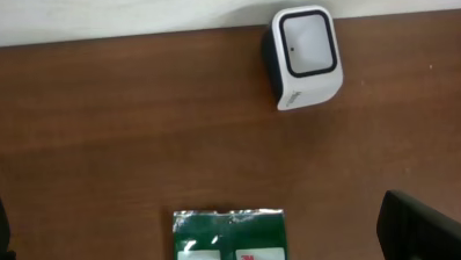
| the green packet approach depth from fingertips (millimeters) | 251 |
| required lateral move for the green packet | right |
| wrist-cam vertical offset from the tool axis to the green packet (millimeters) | 304 down |
